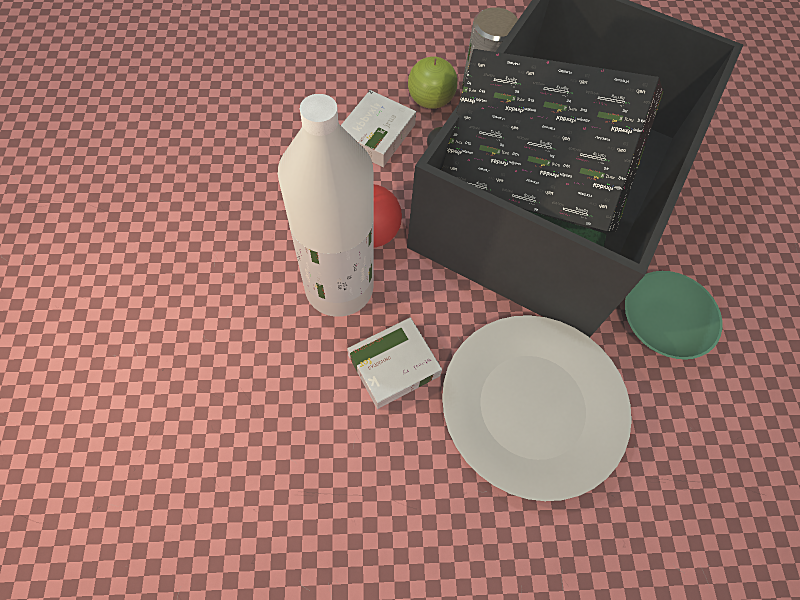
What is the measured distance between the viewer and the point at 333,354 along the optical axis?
705 mm

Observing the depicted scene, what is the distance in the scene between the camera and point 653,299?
2.465ft

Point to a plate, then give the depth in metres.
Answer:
(536, 408), 0.682 metres

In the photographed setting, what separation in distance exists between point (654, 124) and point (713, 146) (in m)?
0.096

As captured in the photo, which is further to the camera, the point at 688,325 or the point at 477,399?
the point at 688,325

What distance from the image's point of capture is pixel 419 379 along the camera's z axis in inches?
26.28

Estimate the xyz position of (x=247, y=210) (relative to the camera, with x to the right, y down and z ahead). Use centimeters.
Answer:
(-20.7, -12.2, 79.1)

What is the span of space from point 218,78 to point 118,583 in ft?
2.288

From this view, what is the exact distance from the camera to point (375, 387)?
661 millimetres

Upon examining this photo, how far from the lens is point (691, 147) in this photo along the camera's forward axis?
649 millimetres

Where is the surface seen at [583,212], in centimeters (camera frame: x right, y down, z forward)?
(19.0, -9.0, 60.1)

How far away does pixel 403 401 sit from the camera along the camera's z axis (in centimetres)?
68.3

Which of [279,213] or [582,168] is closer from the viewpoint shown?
[582,168]

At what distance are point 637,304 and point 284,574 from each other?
1.724ft

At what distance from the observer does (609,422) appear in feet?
2.193

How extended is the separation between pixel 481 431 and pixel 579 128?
0.345 meters

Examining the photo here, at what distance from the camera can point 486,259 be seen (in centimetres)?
69.9

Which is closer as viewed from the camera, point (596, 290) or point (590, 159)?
point (590, 159)
